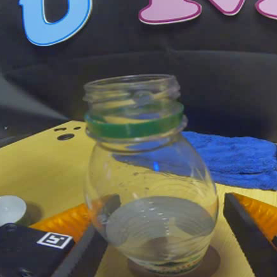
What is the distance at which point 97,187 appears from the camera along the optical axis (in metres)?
0.097

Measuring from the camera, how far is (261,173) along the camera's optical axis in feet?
1.039

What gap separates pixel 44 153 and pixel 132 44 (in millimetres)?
399

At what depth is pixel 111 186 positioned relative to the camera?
0.092 meters

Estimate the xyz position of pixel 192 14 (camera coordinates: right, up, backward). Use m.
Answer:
(0.106, 0.299, -0.359)

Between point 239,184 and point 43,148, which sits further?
point 43,148

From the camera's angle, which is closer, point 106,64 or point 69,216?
point 69,216

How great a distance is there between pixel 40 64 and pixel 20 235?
0.692 metres

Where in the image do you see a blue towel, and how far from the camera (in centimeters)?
[236,158], 37.6 centimeters

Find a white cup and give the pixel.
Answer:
[1,209]

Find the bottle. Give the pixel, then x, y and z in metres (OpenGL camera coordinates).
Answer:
(149, 191), at (0.005, -0.026, -0.088)

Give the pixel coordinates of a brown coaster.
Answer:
(207, 272)

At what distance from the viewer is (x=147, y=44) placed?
0.449m

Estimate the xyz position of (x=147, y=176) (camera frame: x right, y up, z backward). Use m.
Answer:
(0.004, -0.018, -0.087)

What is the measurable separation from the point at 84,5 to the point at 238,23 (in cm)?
38.4

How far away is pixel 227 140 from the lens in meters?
0.462

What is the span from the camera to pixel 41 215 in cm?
30.1

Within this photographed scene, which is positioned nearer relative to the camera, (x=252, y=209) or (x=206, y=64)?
(x=252, y=209)

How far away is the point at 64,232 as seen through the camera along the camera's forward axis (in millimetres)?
97

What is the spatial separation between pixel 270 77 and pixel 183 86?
20.8cm

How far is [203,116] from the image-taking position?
1.675 feet
